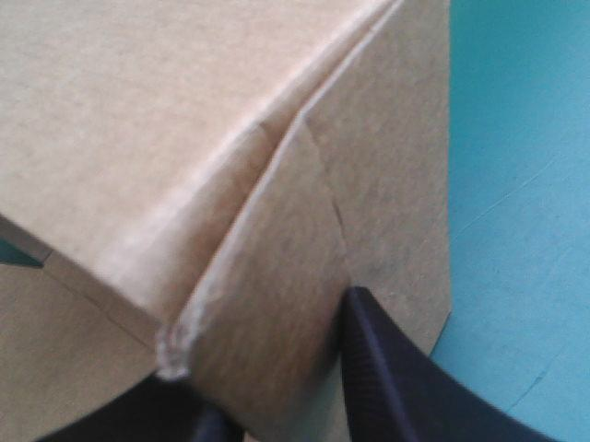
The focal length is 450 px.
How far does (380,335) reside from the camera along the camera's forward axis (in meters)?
0.092

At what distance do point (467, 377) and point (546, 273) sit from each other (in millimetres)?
63

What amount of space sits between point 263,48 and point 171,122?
0.022m

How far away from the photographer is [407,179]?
0.402 feet

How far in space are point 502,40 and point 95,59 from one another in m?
0.290

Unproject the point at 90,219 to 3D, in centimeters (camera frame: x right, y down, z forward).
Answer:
(-2.9, 0.3, 6.5)

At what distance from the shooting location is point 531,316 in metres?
0.216

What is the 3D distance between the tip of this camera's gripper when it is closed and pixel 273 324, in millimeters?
44

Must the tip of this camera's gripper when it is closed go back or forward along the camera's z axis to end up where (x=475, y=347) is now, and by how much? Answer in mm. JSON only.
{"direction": "forward", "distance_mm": 94}

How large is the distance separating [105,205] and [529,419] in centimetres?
20.4

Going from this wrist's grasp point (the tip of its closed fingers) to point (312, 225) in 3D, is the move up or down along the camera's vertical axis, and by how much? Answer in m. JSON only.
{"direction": "up", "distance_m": 0.027}

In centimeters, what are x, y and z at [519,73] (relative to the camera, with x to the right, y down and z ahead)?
(14.1, -7.9, 28.8)

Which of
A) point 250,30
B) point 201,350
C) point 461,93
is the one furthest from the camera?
point 461,93

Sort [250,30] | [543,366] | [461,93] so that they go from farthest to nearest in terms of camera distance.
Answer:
1. [461,93]
2. [543,366]
3. [250,30]

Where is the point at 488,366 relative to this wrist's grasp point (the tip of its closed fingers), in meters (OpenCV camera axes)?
(0.088, 0.044, 0.089)

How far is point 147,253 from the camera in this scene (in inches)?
2.41

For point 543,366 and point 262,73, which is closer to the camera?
point 262,73

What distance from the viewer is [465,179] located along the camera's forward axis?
0.263 meters

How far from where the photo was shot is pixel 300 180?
0.079m

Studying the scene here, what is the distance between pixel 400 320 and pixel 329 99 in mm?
102

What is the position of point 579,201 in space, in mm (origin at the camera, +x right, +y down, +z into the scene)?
(146, 1, 235)

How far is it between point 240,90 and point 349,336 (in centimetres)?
5.9

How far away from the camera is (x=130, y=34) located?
0.306ft

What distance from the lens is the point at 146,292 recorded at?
0.197 feet

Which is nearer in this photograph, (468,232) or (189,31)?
(189,31)

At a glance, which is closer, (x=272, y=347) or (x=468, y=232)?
(x=272, y=347)

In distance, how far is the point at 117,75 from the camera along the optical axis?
86mm
